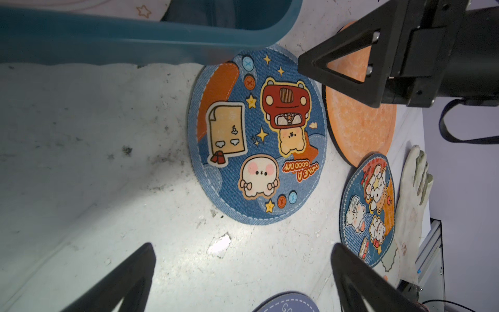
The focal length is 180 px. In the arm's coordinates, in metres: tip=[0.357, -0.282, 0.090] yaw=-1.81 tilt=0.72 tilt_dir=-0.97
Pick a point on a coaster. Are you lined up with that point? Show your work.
Coaster: pixel (257, 121)
Going straight down, the gripper lands at: (207, 218)
Error right in the image ≈ 0.050 m
Error up in the image ≈ 0.084 m
Image right, in the arm's axes = (cos(yaw), sin(yaw)) = (cos(-1.81), sin(-1.81)) = (-0.237, -0.972)
Image up, in the arm's axes = (-sin(yaw), cos(yaw)) = (0.972, -0.237)
Move = error right * image right + error up * image up = 0.050 * (-0.237, -0.972) + 0.084 * (0.972, -0.237) = (0.070, -0.069) m
Goal = tip + move = (0.357, -0.282) + (0.070, -0.069) = (0.427, -0.351) m
Length of the move = sqrt(0.070^2 + (-0.069)^2) = 0.098 m
Lined up (within 0.02 m)? 0.098 >= 0.02, so no
